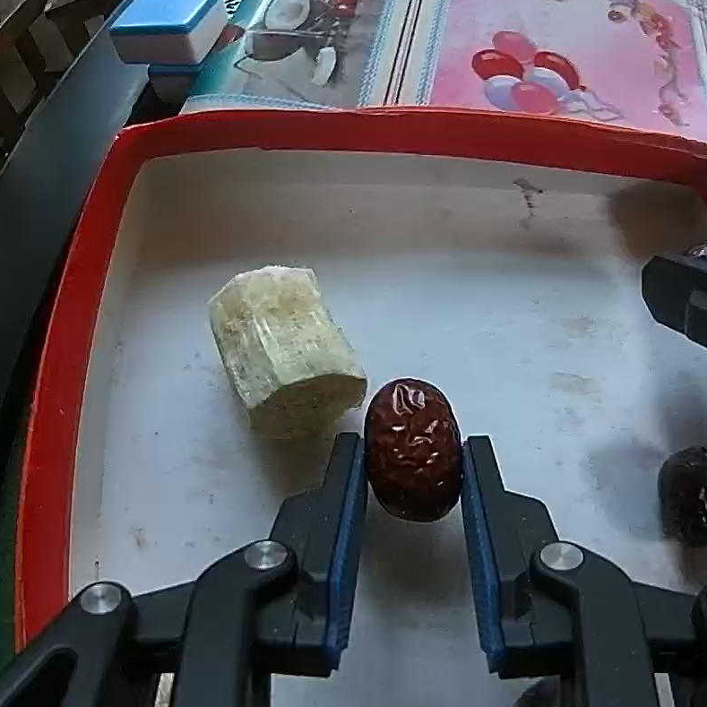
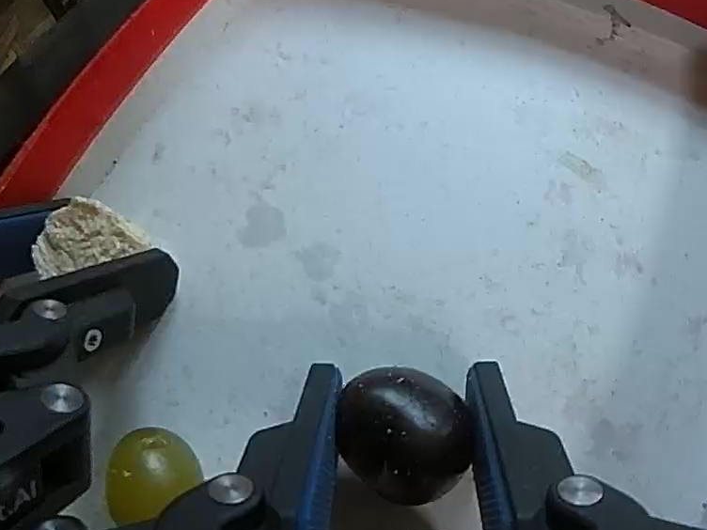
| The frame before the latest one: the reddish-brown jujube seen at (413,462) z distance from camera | 4 in |
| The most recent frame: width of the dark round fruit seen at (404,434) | 1 in |
